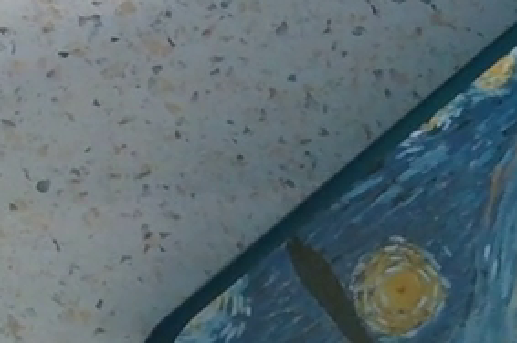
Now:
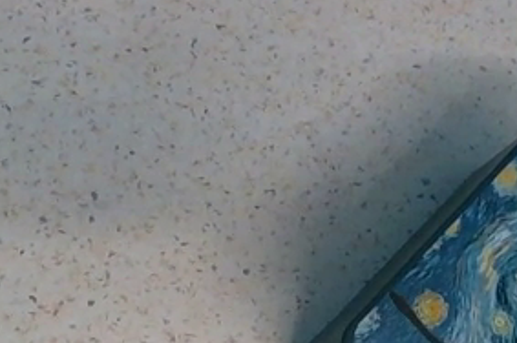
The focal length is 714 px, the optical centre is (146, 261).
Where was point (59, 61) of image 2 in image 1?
out of view
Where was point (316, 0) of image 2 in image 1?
out of view
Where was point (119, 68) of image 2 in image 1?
out of view
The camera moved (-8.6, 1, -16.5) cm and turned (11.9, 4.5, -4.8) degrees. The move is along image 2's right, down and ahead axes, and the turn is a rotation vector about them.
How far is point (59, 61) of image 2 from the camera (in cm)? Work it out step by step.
Match in image 1: out of view, so can't triangulate
Depth by eye: about 35.7 cm
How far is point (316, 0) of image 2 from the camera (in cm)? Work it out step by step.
Match in image 1: out of view, so can't triangulate
Depth by eye: about 39.2 cm
